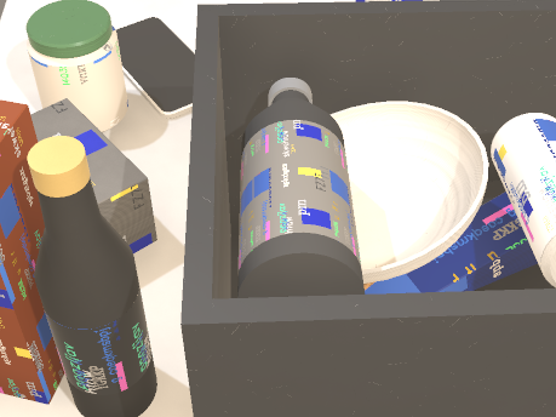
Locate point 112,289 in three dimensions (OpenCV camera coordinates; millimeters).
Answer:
(-97, 47, 501)

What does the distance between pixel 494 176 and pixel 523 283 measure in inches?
4.75

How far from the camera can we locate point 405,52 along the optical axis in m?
0.585

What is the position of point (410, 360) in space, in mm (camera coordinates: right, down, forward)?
(65, 75, 419)

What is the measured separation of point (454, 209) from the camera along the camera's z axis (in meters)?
0.535

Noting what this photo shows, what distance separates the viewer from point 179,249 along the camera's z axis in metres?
0.709

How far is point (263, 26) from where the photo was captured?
56.5 centimetres

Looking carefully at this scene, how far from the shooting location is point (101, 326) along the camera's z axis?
0.516 meters

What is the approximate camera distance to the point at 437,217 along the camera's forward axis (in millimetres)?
542

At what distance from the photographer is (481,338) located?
0.407 metres

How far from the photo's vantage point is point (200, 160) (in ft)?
1.520

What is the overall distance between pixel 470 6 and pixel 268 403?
0.299 metres
